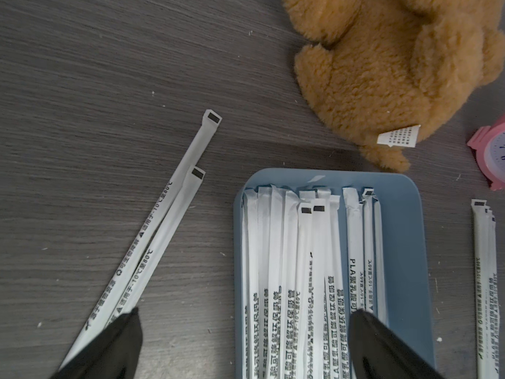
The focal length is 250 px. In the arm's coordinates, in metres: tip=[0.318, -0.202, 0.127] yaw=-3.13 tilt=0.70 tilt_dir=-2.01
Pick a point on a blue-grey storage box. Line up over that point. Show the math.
Blue-grey storage box: pixel (395, 189)
Where the gripper would land: (190, 277)
Gap right in the image: about 0.195 m
Gap up in the image: about 0.073 m
Image right, in the arm's axes = (cos(yaw), sin(yaw)) = (cos(-3.13), sin(-3.13)) = (-1.000, -0.012)
Image up, in the arm's axes = (-sin(yaw), cos(yaw)) = (0.012, -1.000)
Move = gap right * image right + gap up * image up = 0.195 * (-1.000, -0.012) + 0.073 * (0.012, -1.000) = (-0.194, -0.075) m
Goal = tip + move = (0.318, -0.202) + (-0.194, -0.075) = (0.124, -0.277) m
Distance to move = sqrt((-0.194)^2 + (-0.075)^2) = 0.208 m
Lined up already (within 0.02 m)? 0.208 >= 0.02, so no
